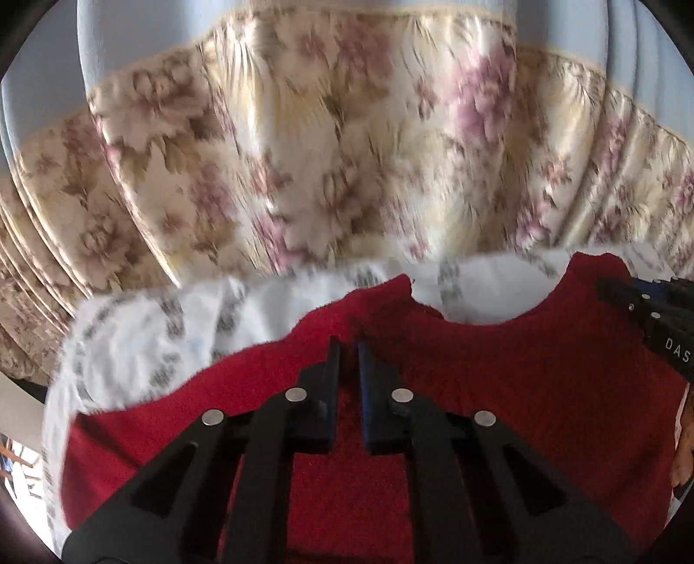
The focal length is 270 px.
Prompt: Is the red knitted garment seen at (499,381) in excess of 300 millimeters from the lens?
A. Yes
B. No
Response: B. No

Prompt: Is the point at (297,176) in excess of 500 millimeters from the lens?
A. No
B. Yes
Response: A. No

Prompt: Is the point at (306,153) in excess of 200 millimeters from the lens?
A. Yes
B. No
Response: A. Yes

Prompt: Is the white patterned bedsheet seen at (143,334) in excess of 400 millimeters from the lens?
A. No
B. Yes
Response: A. No

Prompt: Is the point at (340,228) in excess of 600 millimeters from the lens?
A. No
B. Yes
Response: A. No

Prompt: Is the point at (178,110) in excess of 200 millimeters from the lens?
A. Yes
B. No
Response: A. Yes

